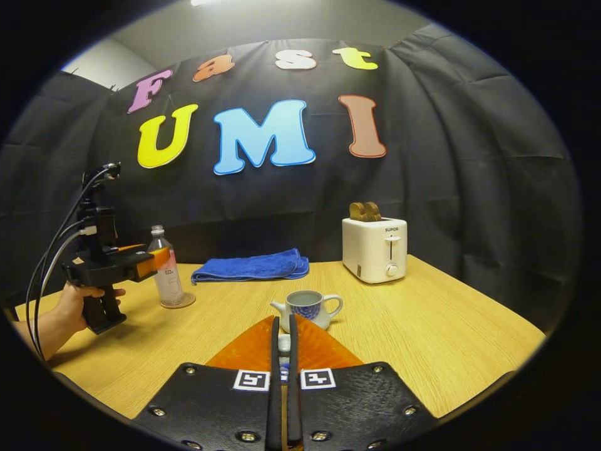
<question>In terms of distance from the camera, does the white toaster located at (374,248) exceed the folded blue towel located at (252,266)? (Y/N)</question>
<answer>N.</answer>
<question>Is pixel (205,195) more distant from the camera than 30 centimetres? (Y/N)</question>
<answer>Y.</answer>
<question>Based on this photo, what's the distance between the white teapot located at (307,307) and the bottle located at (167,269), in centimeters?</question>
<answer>~30.2 centimetres.</answer>
